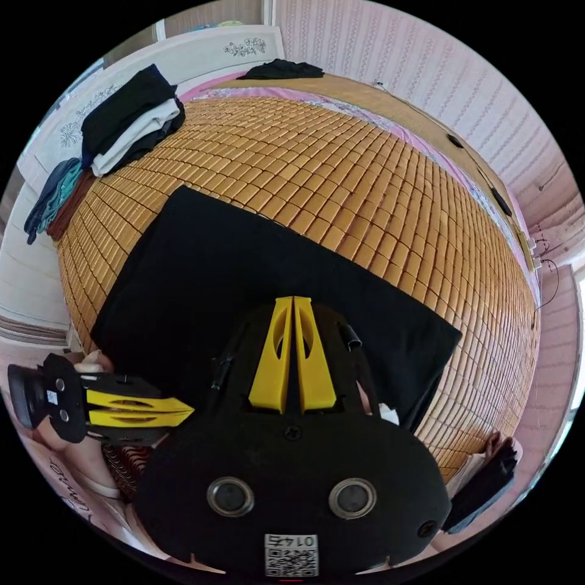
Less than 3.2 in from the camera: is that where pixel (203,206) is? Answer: No
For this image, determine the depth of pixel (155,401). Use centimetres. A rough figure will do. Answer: I'd say 14 cm.
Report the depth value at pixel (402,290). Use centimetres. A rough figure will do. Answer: Close to 18 cm.
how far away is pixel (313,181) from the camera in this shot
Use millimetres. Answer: Approximately 226 mm.
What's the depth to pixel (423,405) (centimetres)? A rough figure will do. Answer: The depth is 15 cm.
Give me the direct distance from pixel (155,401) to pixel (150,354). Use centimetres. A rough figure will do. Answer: Around 6 cm.
